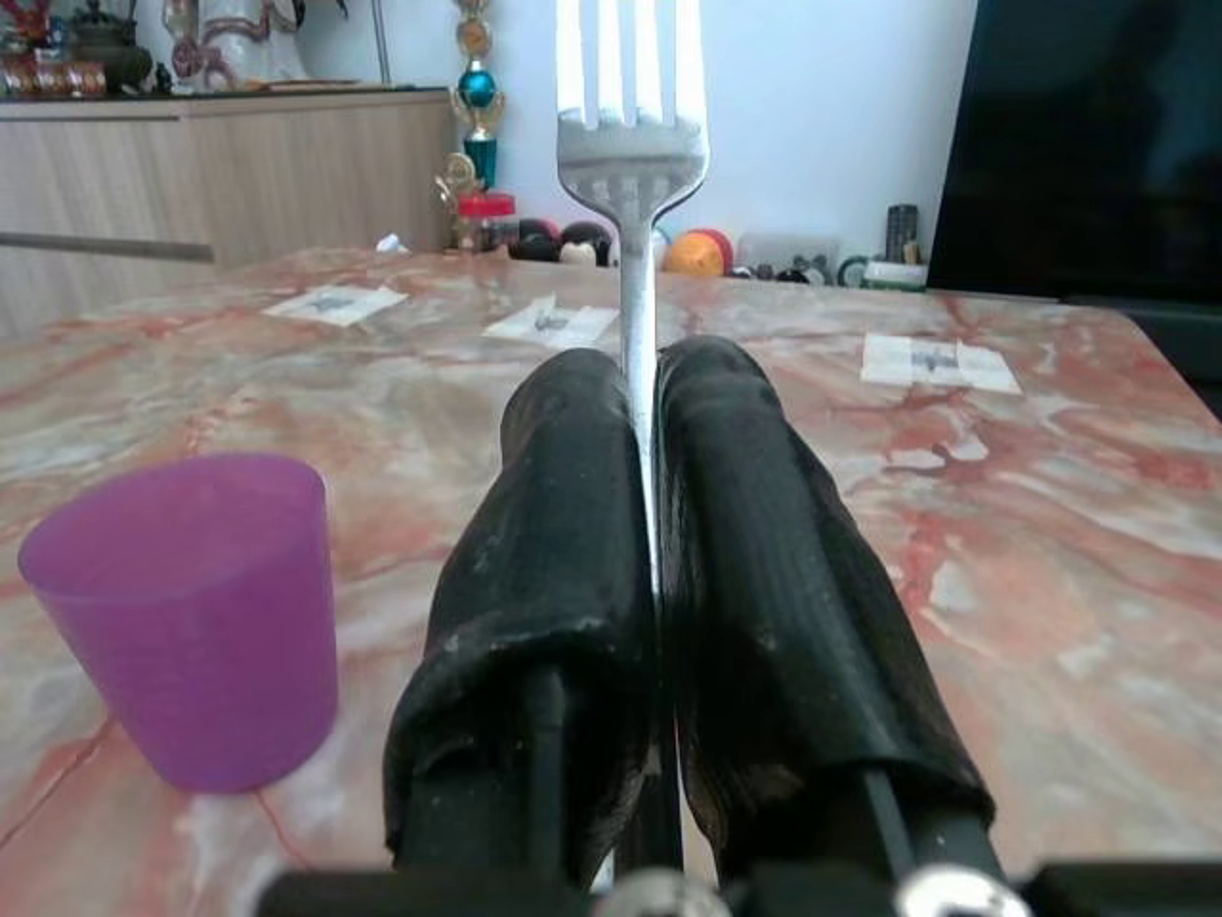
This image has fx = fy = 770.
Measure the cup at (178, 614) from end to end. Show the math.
True size ≈ 9.7 cm
Opposite edges: (166, 466), (193, 790)
Size in the image = √((193 - 166)² + (790 - 466)²) = 325 px
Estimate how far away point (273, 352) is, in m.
0.59
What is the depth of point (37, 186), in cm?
105.9
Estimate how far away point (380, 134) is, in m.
1.22
